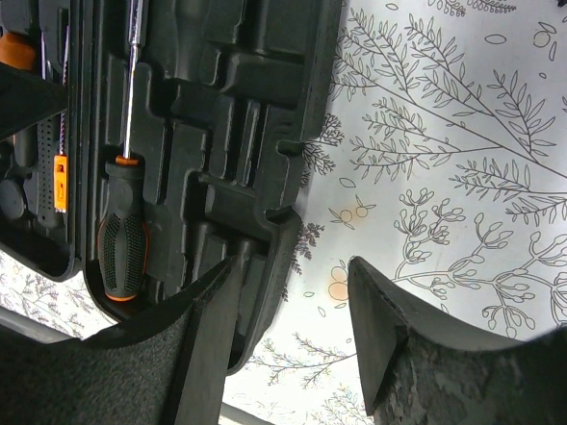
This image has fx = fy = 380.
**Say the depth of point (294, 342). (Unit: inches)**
Approximately 9.1 inches

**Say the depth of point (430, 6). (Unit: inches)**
Approximately 6.4 inches

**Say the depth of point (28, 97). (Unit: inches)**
Approximately 8.9 inches

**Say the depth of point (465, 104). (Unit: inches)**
Approximately 6.4 inches

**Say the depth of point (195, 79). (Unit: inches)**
Approximately 8.1 inches

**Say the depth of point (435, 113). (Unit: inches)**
Approximately 6.7 inches

